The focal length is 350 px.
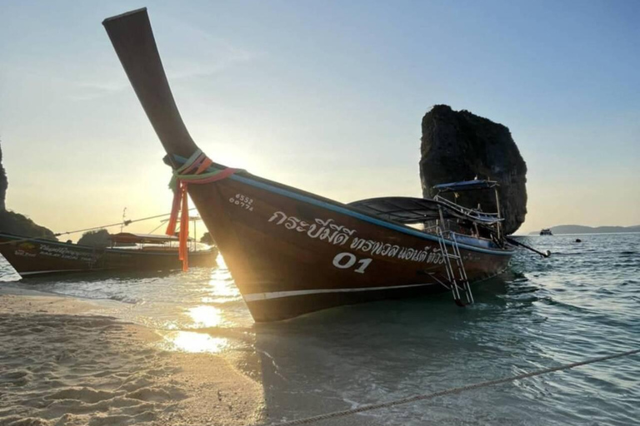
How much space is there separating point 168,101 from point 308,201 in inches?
98.7

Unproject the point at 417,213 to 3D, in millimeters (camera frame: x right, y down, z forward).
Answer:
(2803, 12, 9898)

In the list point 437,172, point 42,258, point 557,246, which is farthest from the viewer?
point 437,172

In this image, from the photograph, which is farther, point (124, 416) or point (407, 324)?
point (407, 324)

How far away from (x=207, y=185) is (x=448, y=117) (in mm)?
64877

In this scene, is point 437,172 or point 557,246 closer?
point 557,246

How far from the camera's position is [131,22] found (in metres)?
4.26

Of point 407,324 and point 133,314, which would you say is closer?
point 407,324

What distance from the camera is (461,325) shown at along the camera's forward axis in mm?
5996

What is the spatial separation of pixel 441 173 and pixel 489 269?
167ft

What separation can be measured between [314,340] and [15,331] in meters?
4.26

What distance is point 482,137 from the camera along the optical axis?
215 ft

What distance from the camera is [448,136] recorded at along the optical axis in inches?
2397

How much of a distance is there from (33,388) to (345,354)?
315 cm

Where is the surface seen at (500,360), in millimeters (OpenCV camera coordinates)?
(2189, 1794, 4195)

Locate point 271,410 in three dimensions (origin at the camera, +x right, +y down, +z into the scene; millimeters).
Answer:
(-393, 1594, 2785)

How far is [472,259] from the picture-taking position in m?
9.66

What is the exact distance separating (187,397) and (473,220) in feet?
30.7

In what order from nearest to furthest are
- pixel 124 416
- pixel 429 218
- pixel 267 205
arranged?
pixel 124 416 < pixel 267 205 < pixel 429 218

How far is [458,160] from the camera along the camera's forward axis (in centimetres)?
5903

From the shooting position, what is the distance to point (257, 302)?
5.94 m

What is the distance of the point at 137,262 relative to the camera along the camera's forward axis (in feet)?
70.4

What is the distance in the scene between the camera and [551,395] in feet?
10.6
